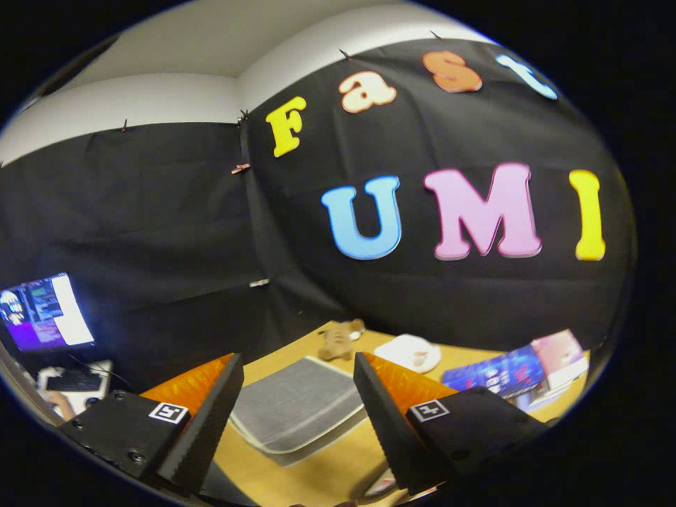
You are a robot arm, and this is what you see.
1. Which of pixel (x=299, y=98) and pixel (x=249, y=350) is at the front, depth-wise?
Pixel (x=299, y=98).
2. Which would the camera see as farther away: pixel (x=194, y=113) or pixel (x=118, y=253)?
Pixel (x=194, y=113).
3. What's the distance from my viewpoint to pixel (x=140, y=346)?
~70.6 centimetres.
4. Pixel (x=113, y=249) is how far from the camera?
~69.6 centimetres.
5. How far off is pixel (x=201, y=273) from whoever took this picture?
~99.6 centimetres.
